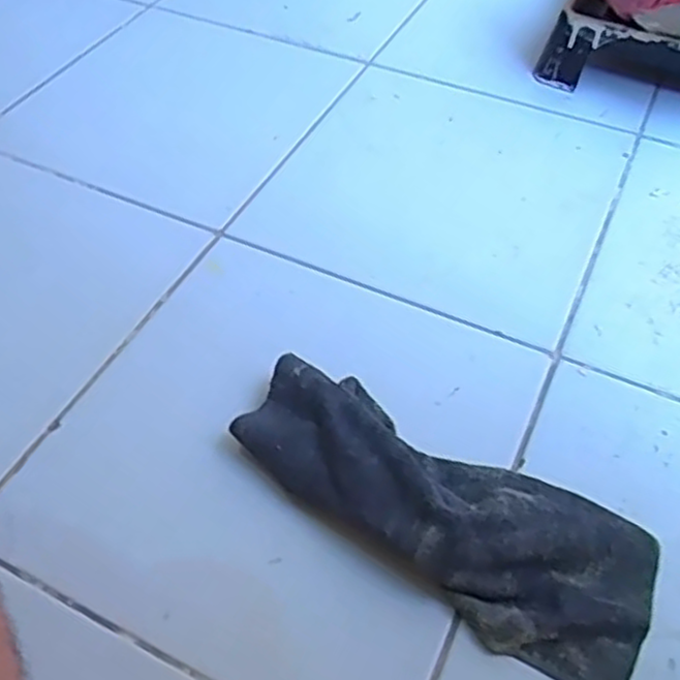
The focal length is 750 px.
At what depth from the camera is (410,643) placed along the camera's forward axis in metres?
0.444

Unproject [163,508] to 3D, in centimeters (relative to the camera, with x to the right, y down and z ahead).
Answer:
(-11.4, 10.8, 50.7)

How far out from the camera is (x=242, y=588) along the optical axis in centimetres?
47.1

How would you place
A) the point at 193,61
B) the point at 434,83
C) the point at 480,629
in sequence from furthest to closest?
the point at 193,61
the point at 434,83
the point at 480,629

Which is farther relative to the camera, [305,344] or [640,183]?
[640,183]

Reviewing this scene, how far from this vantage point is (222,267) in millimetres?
622

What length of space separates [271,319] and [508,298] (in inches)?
7.57

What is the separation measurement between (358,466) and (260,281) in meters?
0.207

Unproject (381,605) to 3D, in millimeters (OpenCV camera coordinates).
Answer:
(25, 154, 459)

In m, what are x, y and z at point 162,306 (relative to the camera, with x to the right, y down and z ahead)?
(-0.139, -0.028, 0.599)

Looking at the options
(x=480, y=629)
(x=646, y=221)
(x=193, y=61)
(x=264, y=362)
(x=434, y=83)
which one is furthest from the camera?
(x=193, y=61)

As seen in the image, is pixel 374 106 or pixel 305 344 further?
pixel 374 106

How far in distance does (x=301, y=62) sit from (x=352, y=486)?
0.555 m

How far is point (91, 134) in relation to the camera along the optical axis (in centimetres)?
106.3

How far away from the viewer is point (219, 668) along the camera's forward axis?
0.442 m

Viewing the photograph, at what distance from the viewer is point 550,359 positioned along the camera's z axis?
558mm

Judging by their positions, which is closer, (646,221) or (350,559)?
(350,559)

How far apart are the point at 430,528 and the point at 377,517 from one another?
33 mm

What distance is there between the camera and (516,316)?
586mm

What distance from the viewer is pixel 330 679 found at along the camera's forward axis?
43.6cm

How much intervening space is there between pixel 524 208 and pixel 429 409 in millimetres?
244

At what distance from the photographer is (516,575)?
44.6 centimetres

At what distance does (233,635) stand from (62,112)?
85.3cm
